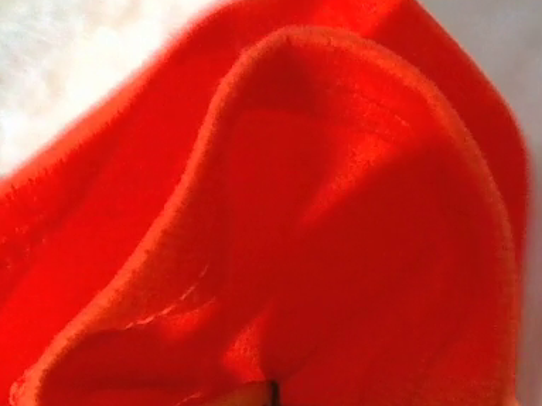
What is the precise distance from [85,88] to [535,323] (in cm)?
30.5

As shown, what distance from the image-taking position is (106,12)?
360mm

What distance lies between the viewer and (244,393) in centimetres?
8.5

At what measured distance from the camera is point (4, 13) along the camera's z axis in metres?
0.485

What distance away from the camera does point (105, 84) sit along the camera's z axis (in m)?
0.347

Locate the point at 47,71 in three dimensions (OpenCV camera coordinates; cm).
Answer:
(-16.4, -9.6, 40.8)

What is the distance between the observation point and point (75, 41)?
385 millimetres

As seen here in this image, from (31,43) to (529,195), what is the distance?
39.8cm

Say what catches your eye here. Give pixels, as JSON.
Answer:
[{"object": "shirt", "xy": [320, 208]}]

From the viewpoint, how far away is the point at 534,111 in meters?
0.167

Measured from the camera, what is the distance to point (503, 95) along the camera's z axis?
0.175m

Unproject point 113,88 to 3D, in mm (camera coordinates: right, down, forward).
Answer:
(-96, -70, 340)

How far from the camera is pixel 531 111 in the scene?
0.168 m

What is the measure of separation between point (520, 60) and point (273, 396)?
0.457 ft
